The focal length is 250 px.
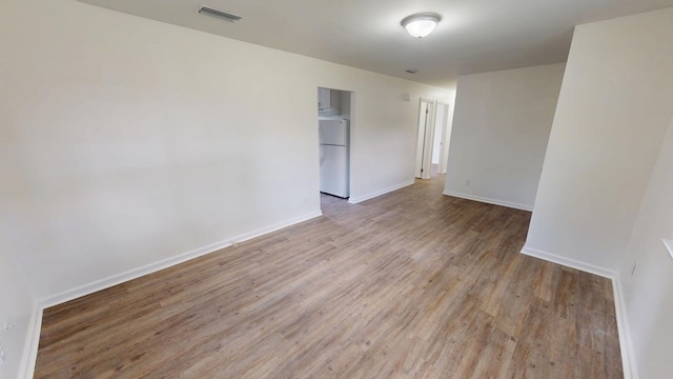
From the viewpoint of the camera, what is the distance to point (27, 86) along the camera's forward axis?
179 centimetres

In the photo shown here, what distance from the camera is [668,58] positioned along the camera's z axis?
2031mm

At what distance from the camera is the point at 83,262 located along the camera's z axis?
2.18 metres

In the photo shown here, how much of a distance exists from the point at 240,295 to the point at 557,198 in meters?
3.34

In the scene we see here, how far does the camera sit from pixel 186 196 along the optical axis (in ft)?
8.79

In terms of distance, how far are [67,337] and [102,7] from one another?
2501 millimetres

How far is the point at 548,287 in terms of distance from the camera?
7.61 feet

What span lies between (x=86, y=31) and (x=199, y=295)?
2.31 m

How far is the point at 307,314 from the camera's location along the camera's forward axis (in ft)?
6.59

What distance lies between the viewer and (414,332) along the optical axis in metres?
1.83

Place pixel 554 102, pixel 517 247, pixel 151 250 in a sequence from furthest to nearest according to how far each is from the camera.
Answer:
pixel 554 102 → pixel 517 247 → pixel 151 250

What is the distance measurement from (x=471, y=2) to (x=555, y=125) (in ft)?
5.19

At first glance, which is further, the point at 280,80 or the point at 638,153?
the point at 280,80

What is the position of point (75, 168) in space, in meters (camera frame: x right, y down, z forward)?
(-2.14, -0.17, 2.04)

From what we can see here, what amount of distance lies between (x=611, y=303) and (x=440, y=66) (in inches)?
139

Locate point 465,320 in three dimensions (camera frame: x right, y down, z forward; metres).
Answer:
(1.00, 1.02, 1.94)

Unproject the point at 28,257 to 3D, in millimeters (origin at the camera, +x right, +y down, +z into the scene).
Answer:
(-2399, 529, 1940)

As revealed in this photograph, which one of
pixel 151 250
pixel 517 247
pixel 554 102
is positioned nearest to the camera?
pixel 151 250

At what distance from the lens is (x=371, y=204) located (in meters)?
4.70

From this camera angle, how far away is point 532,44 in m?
2.84

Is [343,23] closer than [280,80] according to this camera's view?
Yes

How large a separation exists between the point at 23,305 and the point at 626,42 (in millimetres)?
5174

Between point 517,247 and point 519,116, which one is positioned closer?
point 517,247
